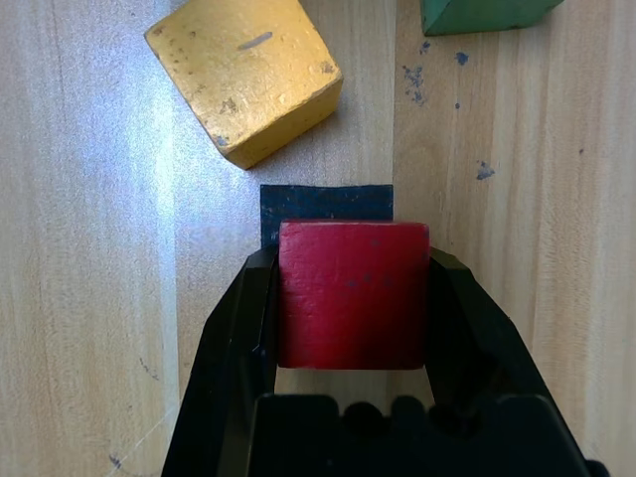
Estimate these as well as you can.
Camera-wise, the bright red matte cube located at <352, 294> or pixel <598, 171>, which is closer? bright red matte cube located at <352, 294>
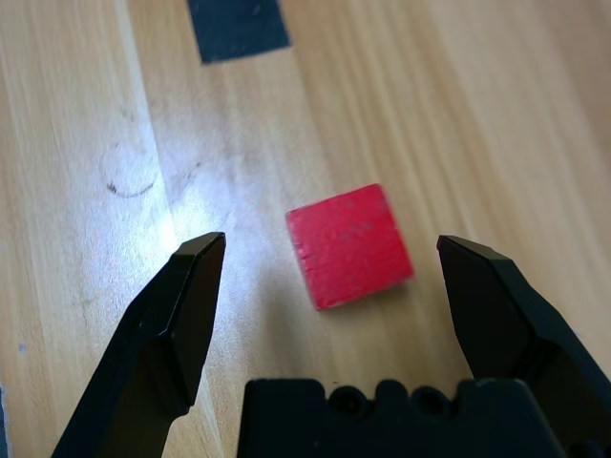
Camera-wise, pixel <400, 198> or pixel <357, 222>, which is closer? pixel <357, 222>
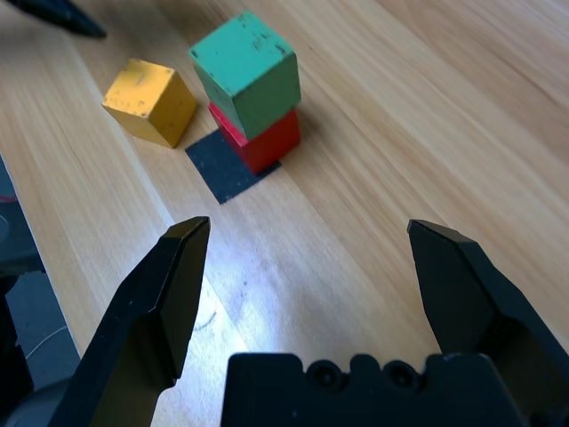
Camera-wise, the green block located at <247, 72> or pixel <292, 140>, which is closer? green block located at <247, 72>
